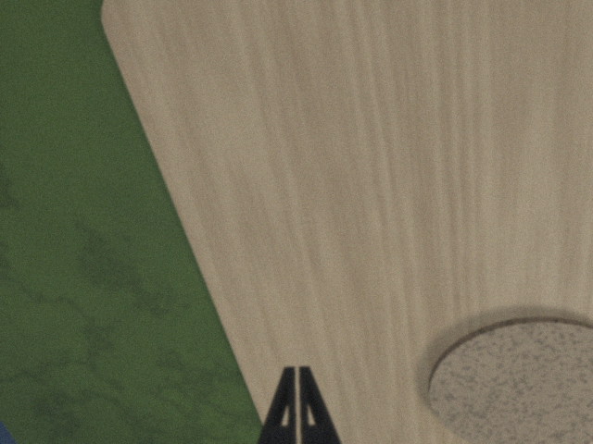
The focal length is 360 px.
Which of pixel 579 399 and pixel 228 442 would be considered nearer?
pixel 579 399

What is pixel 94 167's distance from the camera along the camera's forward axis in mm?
176

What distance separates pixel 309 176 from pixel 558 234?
109mm

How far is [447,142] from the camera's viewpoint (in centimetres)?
14.4

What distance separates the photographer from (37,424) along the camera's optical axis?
0.295 m

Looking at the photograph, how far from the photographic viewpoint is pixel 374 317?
0.189 m

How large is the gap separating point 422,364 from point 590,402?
8.6cm

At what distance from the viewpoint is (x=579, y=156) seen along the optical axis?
0.454ft

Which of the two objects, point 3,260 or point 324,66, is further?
point 3,260

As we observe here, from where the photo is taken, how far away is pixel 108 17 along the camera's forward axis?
142 millimetres

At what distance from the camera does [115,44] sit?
5.75 inches

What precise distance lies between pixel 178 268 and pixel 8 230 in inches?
3.96

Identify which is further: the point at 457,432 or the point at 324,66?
the point at 457,432

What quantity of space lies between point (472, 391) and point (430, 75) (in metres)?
0.167

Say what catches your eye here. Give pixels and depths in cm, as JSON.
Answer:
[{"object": "coaster", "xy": [518, 383], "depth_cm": 18.9}]

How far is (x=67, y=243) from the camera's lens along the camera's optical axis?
0.661ft

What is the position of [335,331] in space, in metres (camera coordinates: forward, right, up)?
(0.197, 0.022, -0.060)

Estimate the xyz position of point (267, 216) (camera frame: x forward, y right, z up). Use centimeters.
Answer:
(17.1, -1.4, 0.2)
